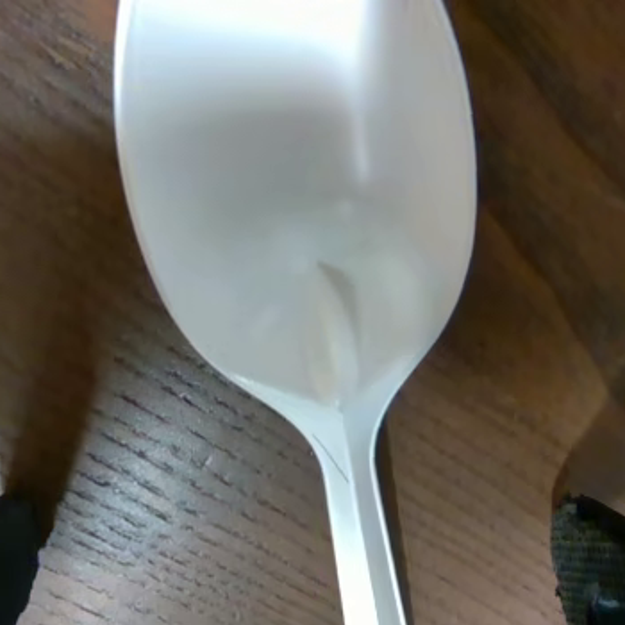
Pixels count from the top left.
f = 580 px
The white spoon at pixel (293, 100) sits 6.6 cm from the gripper's fingertips.
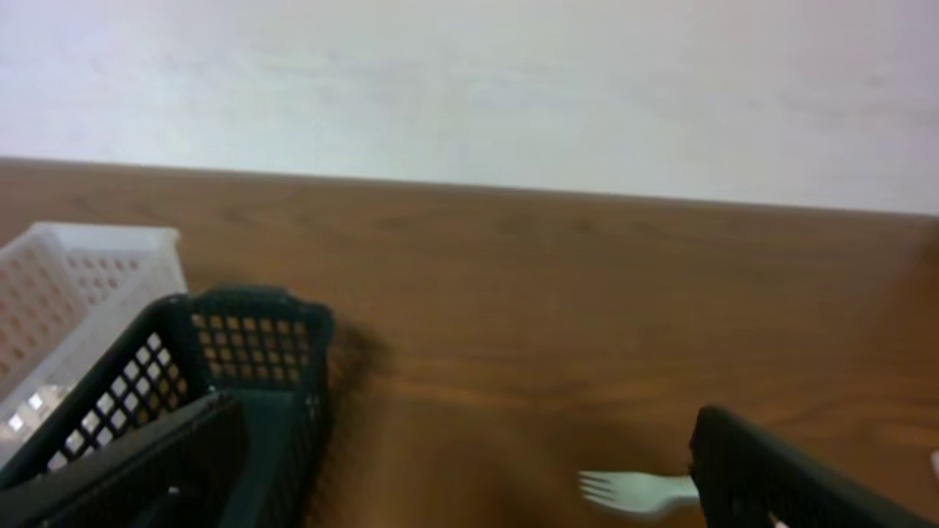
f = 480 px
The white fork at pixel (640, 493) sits 26.6 cm from the gripper's fingertips.
